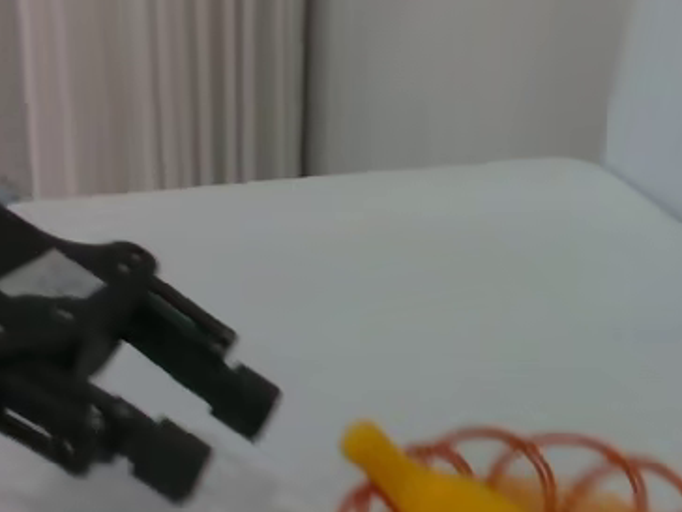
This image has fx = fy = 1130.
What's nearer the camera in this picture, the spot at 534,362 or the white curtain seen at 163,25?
the spot at 534,362
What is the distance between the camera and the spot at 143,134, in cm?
155.5 cm
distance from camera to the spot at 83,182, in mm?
1552 mm
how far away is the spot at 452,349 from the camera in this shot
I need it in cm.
52.5 cm
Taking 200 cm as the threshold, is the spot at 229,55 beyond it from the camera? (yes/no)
no
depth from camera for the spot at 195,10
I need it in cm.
147.4 cm
